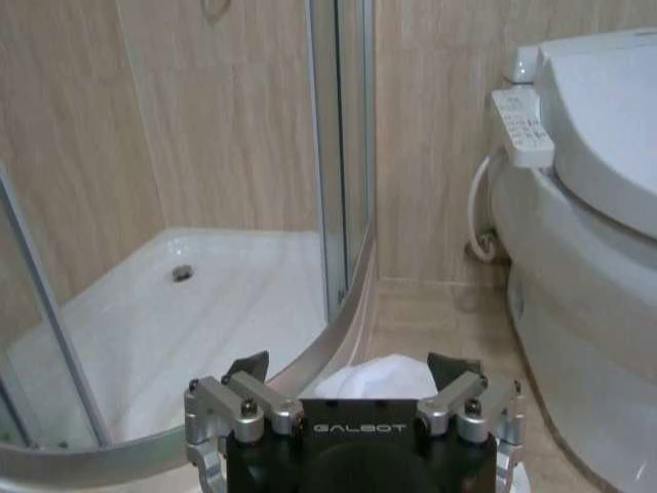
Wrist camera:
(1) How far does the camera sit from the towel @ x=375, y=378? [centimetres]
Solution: It's 57.2 centimetres away.
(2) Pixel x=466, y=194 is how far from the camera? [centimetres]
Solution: Maybe 96.5 centimetres.
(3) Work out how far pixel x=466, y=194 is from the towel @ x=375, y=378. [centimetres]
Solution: Around 58.1 centimetres, point to point.
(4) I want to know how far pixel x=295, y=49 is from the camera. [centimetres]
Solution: The camera is 102.3 centimetres from pixel x=295, y=49.
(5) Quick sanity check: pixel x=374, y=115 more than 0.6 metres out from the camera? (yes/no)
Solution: yes
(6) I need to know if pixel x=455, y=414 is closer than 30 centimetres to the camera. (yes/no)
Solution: yes
